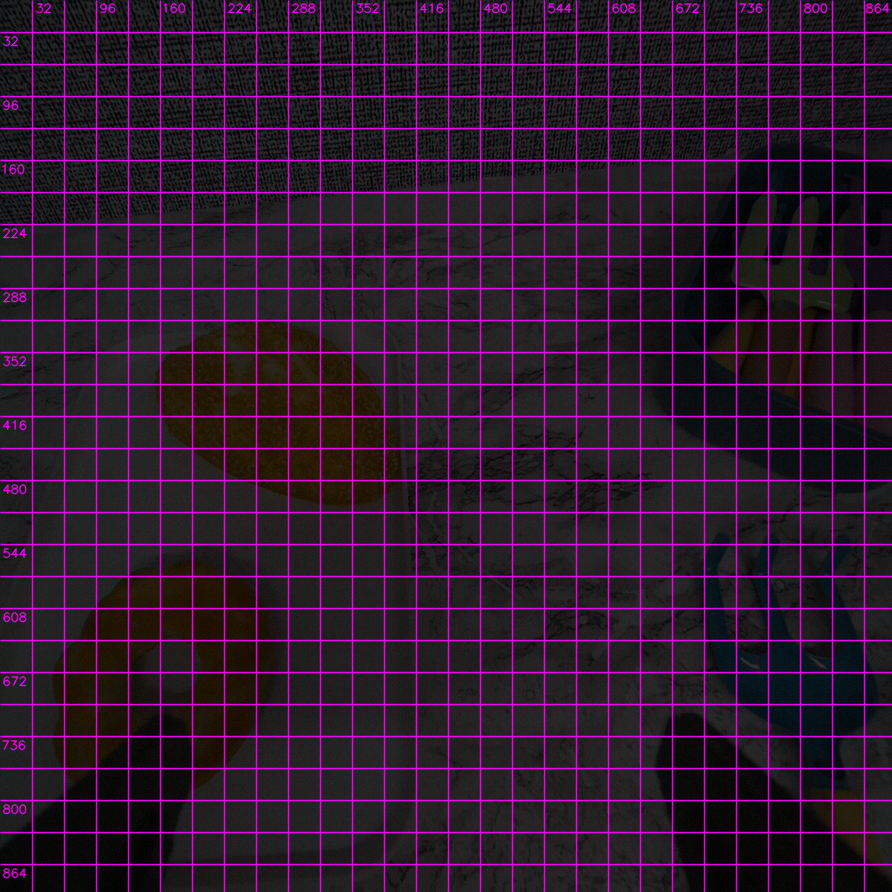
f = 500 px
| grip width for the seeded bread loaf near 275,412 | 0.090 m |
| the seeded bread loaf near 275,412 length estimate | 0.157 m |
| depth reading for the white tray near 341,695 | 0.248 m |
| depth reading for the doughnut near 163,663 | 0.255 m |
